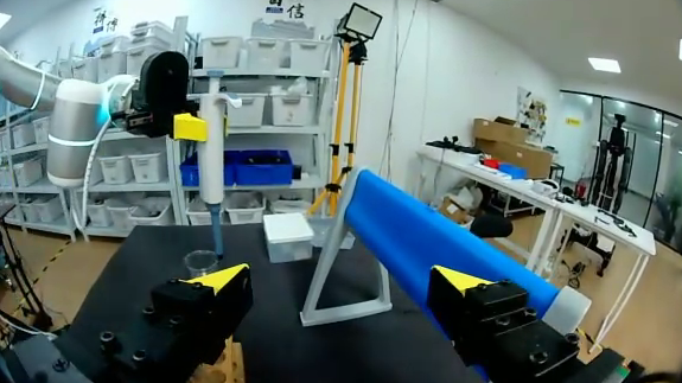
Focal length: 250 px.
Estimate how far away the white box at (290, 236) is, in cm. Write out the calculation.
Actual span ≈ 10.6 cm
Opposite edges: (266, 240), (313, 234)
Apparent span = √((313 − 266)² + (240 − 234)²) = 47 px
Distance from the camera = focal length × actual span / apparent span = 250 × 10.6 / 47 = 56.4 cm
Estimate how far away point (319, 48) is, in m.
1.624
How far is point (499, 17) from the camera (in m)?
2.255
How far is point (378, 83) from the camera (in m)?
2.409
